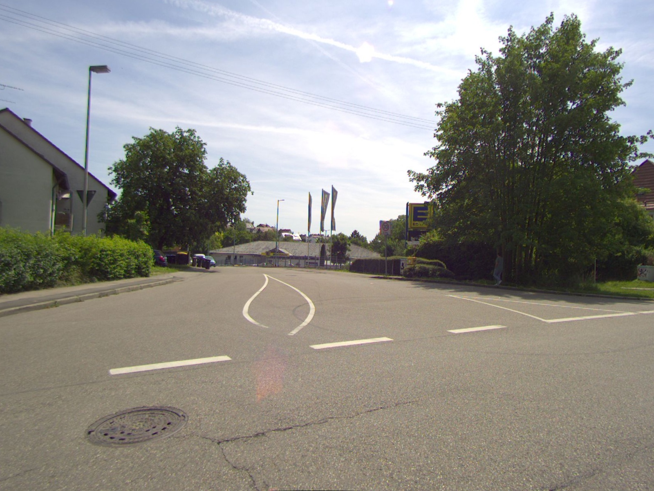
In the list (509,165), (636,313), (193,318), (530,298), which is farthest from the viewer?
(509,165)

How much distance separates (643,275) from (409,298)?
31112 millimetres

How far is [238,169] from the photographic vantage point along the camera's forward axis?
3561 centimetres

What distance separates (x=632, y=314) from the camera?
10.9 metres

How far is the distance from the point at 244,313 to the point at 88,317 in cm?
327

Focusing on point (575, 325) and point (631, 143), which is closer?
point (575, 325)

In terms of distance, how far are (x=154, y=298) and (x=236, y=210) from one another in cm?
2578

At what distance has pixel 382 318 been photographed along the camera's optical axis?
8.80m

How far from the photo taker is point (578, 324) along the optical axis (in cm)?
905

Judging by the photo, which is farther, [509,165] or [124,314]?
[509,165]

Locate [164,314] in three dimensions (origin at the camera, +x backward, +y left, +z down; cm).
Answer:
(-892, 365, 147)

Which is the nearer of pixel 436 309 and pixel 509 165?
pixel 436 309

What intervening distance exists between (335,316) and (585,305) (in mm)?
8621

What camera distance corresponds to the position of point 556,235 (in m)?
23.7

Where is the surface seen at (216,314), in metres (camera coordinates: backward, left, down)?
(-8.89, 2.46, 1.47)

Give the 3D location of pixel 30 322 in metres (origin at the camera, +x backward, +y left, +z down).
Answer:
(-7.81, 5.86, 1.46)

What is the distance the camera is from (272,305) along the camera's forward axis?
412 inches

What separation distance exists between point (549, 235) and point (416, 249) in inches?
454

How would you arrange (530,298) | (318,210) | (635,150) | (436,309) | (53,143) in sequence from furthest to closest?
1. (318,210)
2. (53,143)
3. (635,150)
4. (530,298)
5. (436,309)

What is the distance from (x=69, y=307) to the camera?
32.4 feet

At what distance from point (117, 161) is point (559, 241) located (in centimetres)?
3446

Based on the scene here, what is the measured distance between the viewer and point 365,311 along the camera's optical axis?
9.87 metres

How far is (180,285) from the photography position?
15.8 meters
